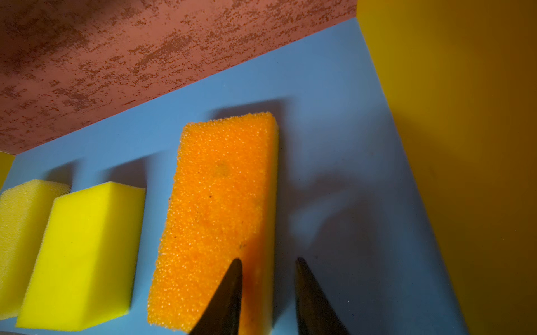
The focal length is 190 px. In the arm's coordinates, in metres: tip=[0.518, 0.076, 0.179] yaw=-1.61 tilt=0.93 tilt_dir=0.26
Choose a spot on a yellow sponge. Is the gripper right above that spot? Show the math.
Yellow sponge: pixel (79, 292)
Spot straight below the gripper: (262, 270)
Gap right in the picture ≈ -0.117 m
Gap up in the picture ≈ -0.014 m
Picture right, in the arm's axes = (cos(yaw), sin(yaw)) = (cos(-1.61), sin(-1.61)) = (-0.039, -0.999)
Picture up, in the arm's axes = (-sin(yaw), cos(yaw)) = (0.999, -0.039)
Move = gap right × picture right + gap up × picture up = -0.117 × (-0.039, -0.999) + (-0.014) × (0.999, -0.039) = (-0.009, 0.117) m
Goal = tip + move = (0.518, 0.076) + (-0.009, 0.117) = (0.509, 0.193) m
Length of the move = √((-0.009)² + 0.117²) = 0.117 m
Lined up (within 0.02 m)? 0.117 ≥ 0.02, so no
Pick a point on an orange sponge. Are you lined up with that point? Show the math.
Orange sponge: pixel (219, 228)
Spot straight below the gripper: (262, 270)
Gap right in the picture ≈ -0.024 m
Gap up in the picture ≈ 0.019 m
Picture right, in the arm's axes = (cos(yaw), sin(yaw)) = (cos(-1.61), sin(-1.61)) = (-0.039, -0.999)
Picture up, in the arm's axes = (-sin(yaw), cos(yaw)) = (0.999, -0.039)
Move = gap right × picture right + gap up × picture up = -0.024 × (-0.039, -0.999) + 0.019 × (0.999, -0.039) = (0.020, 0.023) m
Goal = tip + move = (0.518, 0.076) + (0.020, 0.023) = (0.538, 0.099) m
Length of the move = √(0.020² + 0.023²) = 0.030 m
Lined up (within 0.02 m)? 0.030 ≥ 0.02, so no
